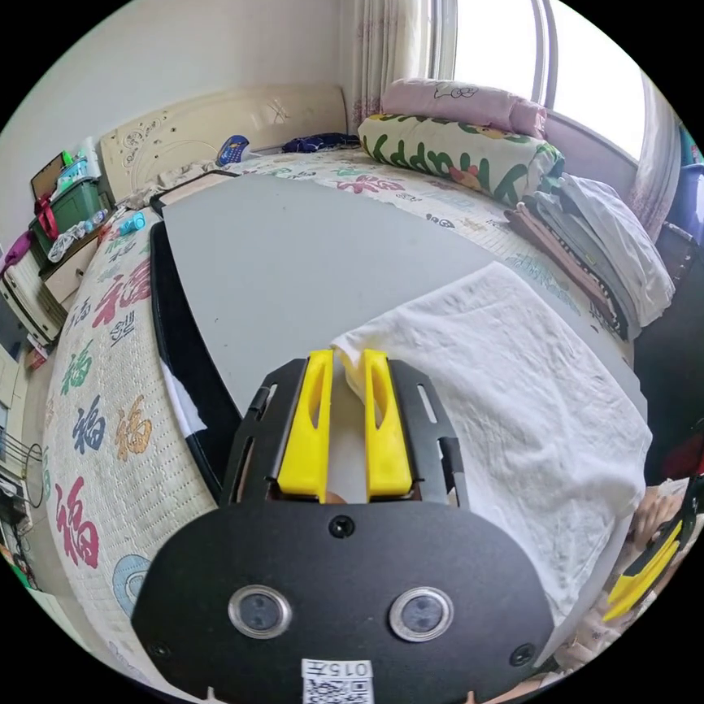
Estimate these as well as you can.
1. is the camera less than 100 mm away from the spot at pixel (507,496)
True or false?
false
2. Check whether the distance from the camera to the spot at pixel (275,330) exceeds 300 mm. True or false?
true
3. Of the spot at pixel (341,432) and the spot at pixel (271,342), which lies nearer to the camera?
That's the spot at pixel (341,432).
4. What depth would a depth sensor at the camera report for the spot at pixel (437,241)? Roughly is fine.
About 604 mm.
5. From where this photo was taken, how far away is the spot at pixel (408,283)? Roughly is fine.
It's about 476 mm away.
